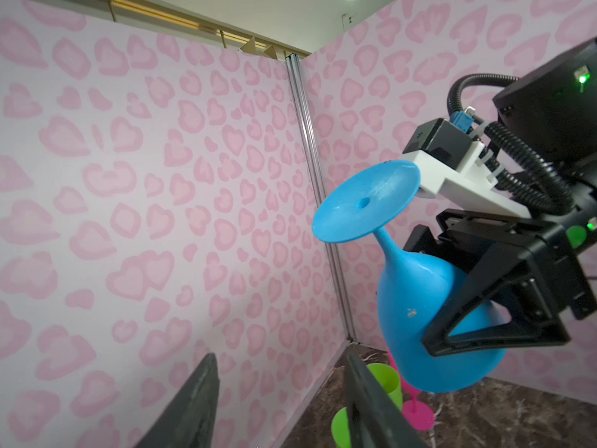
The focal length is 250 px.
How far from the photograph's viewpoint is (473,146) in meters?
0.19

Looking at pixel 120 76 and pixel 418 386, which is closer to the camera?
pixel 418 386

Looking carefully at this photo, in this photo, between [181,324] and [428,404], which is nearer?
[181,324]

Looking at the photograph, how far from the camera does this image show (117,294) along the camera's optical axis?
0.41m

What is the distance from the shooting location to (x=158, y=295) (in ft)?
1.52

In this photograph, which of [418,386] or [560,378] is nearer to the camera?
[418,386]

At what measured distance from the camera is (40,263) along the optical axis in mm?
337

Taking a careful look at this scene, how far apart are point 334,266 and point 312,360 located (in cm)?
30.3

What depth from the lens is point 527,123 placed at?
0.21 m

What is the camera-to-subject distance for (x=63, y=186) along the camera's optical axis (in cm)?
36.6

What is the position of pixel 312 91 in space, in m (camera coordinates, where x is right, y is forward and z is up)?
(0.040, 0.832, 0.408)

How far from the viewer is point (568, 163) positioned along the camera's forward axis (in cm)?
20.3

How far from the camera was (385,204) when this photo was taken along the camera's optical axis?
15.2 cm

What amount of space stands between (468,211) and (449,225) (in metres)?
0.02

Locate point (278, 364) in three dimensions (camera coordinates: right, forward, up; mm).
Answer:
(-58, 686, -361)

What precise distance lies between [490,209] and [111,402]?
1.855 feet

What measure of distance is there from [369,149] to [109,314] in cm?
75.1

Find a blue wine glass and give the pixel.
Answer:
(427, 310)
